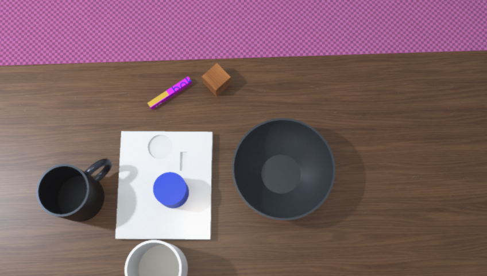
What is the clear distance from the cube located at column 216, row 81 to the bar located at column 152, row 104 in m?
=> ~0.018m
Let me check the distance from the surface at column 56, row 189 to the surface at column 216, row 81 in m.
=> ~0.291m
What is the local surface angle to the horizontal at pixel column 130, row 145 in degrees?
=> ~0°
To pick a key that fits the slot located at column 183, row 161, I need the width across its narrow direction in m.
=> ~0.010m
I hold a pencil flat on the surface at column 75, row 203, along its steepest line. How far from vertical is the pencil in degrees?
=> ~90°
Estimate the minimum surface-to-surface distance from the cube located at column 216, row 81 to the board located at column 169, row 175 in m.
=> ~0.061m
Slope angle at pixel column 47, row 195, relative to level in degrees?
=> ~90°
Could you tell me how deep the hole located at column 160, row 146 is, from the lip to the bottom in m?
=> ~0.004m
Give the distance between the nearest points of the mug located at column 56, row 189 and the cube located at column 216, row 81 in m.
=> ~0.188m
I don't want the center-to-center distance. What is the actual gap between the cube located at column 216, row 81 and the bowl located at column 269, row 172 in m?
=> ~0.088m
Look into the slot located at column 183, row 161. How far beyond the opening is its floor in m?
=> ~0.004m
